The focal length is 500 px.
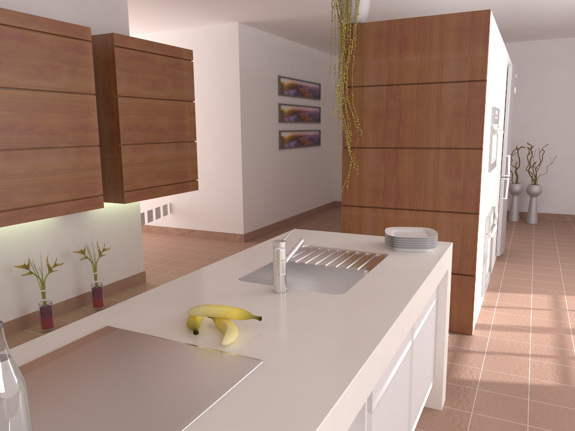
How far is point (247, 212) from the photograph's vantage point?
19.6ft

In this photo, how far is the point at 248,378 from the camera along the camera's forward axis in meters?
1.08

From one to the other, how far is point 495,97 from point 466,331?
170 cm

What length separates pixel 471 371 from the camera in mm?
2744

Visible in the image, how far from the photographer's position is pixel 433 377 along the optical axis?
2.31m

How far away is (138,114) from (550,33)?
5423mm

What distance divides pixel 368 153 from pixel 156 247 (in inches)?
128

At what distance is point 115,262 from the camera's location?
13.5ft

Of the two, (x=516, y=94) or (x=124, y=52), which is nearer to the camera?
(x=124, y=52)

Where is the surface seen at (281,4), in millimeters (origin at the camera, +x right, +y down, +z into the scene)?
(-56, -2007, 4728)

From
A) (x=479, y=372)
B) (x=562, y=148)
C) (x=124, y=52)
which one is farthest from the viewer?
(x=562, y=148)

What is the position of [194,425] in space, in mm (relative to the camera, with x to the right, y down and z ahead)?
(-169, 383, 908)

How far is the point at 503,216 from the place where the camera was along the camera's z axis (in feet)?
16.3

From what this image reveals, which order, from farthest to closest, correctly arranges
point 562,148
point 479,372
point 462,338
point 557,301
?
point 562,148, point 557,301, point 462,338, point 479,372

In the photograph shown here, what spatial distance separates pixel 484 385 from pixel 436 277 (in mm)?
995

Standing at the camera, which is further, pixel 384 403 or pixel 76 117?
pixel 76 117

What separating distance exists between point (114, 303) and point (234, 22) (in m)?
3.36

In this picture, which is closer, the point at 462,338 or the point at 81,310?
the point at 462,338

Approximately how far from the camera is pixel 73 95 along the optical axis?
3.19 meters

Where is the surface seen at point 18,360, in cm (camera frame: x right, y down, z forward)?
(-63, 34, 118)

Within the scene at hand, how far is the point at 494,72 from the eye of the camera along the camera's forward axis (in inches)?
135

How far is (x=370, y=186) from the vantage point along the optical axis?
3.36 meters

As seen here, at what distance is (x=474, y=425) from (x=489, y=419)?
0.32 feet
